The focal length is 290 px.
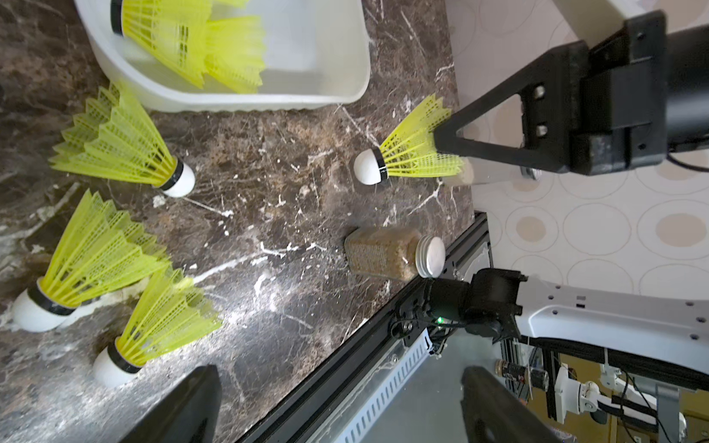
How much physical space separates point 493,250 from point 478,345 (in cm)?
22.3

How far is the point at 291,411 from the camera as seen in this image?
0.315m

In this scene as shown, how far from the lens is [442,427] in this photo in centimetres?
56.1

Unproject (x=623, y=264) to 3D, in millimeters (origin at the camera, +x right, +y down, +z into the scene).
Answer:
(531, 79, 604)

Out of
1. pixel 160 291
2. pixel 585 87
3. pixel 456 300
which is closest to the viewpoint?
pixel 585 87

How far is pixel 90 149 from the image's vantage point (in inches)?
6.04

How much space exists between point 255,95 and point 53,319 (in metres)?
0.184

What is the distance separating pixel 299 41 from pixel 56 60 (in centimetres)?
21.6

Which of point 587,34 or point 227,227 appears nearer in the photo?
point 587,34

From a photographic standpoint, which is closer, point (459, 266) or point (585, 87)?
point (585, 87)

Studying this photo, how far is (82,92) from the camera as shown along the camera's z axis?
0.618 ft

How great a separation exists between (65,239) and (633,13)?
1.073 ft

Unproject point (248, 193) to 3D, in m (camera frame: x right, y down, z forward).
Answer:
(-0.105, -0.026, 0.278)

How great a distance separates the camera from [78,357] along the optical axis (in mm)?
187

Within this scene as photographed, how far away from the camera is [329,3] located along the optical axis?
1.053 feet

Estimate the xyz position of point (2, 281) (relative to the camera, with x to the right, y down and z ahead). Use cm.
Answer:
(-21.2, 3.4, 16.2)

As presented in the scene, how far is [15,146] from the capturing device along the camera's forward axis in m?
0.166

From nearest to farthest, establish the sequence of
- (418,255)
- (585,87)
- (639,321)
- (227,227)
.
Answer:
1. (585,87)
2. (227,227)
3. (418,255)
4. (639,321)

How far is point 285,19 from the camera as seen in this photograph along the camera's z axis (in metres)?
0.306

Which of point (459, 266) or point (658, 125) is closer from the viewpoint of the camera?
point (658, 125)

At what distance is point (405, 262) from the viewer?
1.048 ft

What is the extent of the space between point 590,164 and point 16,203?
33.2cm

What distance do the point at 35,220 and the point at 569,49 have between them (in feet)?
1.093
